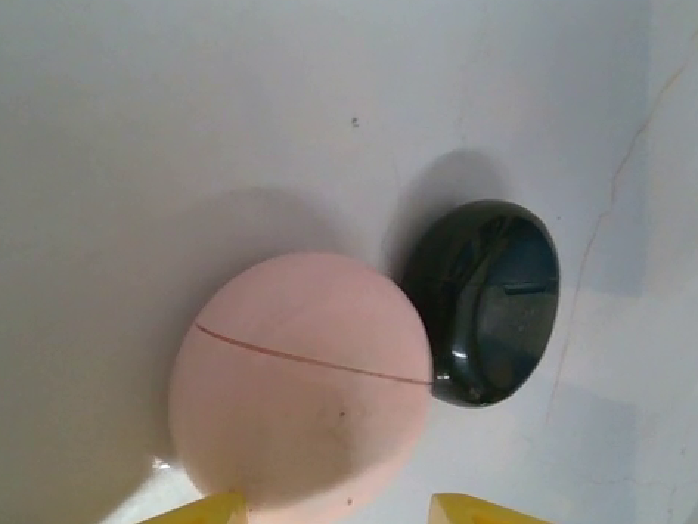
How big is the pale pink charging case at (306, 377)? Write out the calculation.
Physical size ≈ 4.1 cm
Edge pixels: (247, 496), (363, 264)
Size in pixels = √((363 − 247)² + (496 − 264)²) = 259 px
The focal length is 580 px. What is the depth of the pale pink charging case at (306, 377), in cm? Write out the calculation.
Distance from the camera = focal length × physical size / size in pixels = 580 × 4.1 / 259 = 9.2 cm
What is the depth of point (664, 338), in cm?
26.0
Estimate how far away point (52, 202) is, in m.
0.080
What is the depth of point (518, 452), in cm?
18.7
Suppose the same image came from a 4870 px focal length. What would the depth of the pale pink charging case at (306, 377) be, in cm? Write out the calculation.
Distance from the camera = focal length × physical size / size in pixels = 4870 × 4.1 / 259 = 77.1 cm
